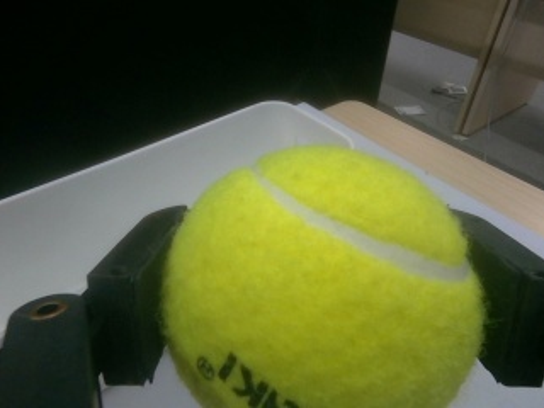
(1) How far off is the ball at (323, 281) from whoever took this picture? A rough figure will do.
Solution: about 6 cm
(2) How far away from the viewer does the surface at (28, 354) sit? A rough figure will do.
Solution: about 5 cm
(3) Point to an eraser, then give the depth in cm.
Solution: no eraser in this image
(4) Locate the bin and estimate the distance from the camera (cm).
Solution: (45, 230), 24 cm
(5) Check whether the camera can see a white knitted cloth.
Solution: no
